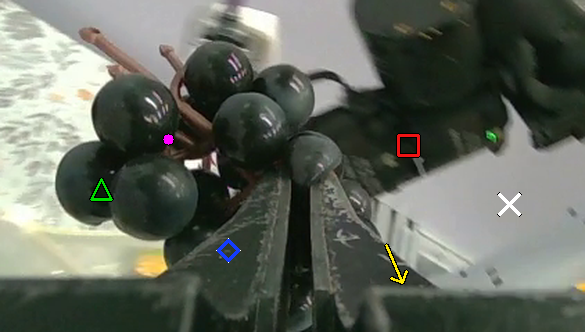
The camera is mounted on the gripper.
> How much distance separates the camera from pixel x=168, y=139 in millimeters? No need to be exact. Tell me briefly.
Close to 134 mm.
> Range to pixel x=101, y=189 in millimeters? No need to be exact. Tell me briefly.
Maybe 133 mm.
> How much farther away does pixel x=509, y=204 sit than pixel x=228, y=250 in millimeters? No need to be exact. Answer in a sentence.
I'd say 758 mm.
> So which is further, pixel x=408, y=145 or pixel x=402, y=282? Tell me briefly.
pixel x=408, y=145
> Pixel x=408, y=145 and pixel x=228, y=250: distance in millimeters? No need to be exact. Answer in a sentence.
My estimate is 234 mm.
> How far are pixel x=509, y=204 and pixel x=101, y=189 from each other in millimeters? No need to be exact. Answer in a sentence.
My estimate is 801 mm.
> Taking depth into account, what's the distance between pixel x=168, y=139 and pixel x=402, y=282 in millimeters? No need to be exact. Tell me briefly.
Somewhere around 71 mm.
